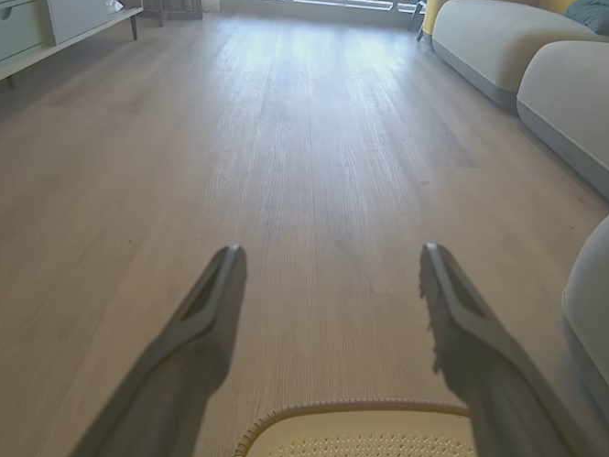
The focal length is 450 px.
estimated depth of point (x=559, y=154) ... 136cm.
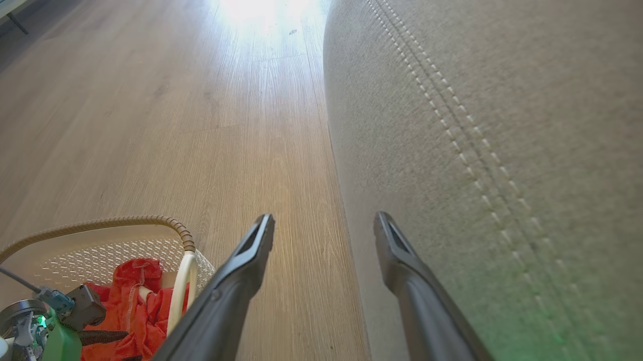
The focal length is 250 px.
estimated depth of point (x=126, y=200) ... 52cm.
